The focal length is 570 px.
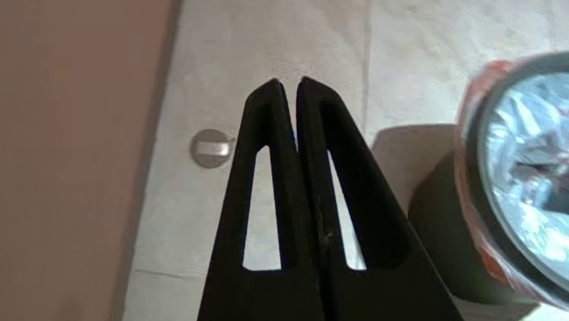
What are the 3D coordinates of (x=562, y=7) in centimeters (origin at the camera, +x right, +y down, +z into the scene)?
(49.1, -27.3, 102.6)

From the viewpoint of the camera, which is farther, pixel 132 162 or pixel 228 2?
pixel 228 2

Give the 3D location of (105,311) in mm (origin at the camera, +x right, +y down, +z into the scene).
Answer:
(-208, 174, 650)

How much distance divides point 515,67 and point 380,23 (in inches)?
16.18

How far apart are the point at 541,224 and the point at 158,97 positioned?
52.0cm

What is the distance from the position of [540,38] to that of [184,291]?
727 millimetres

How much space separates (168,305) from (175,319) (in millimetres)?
20

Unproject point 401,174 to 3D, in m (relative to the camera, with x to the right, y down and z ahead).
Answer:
(0.170, 0.019, 0.855)

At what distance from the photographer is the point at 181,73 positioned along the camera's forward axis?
33.91 inches

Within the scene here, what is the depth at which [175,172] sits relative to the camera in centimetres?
80.2

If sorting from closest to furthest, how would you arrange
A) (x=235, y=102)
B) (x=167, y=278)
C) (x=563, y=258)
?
(x=563, y=258)
(x=167, y=278)
(x=235, y=102)

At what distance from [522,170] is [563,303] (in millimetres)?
128

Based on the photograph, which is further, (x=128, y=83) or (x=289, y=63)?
(x=289, y=63)

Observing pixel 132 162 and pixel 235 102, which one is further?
pixel 235 102

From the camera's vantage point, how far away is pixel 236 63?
0.885 meters

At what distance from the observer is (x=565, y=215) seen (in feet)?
1.913

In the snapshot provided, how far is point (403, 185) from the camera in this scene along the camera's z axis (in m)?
0.850

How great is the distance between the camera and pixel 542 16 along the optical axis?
1012 millimetres

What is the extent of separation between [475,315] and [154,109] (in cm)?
52.2

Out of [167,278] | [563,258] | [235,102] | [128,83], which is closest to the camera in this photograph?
[563,258]

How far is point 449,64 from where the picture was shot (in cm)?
94.3

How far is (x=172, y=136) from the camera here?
0.821 metres

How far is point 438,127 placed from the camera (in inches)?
35.19
